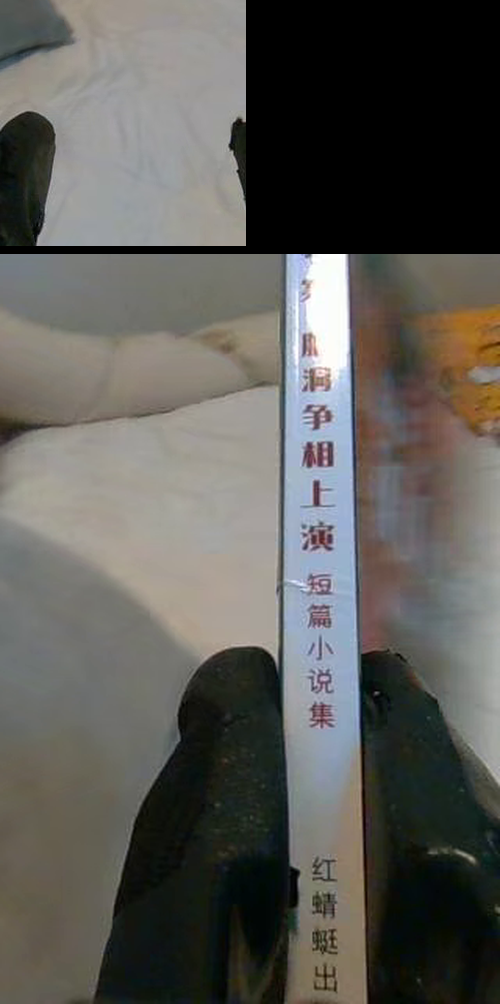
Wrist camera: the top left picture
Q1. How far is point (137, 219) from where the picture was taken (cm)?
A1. 30.9

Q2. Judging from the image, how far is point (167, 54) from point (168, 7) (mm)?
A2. 100

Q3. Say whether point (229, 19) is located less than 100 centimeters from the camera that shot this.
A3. Yes

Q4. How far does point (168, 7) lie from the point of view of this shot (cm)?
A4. 52.1

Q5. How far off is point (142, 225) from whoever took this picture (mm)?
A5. 305

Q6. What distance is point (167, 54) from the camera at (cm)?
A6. 44.9

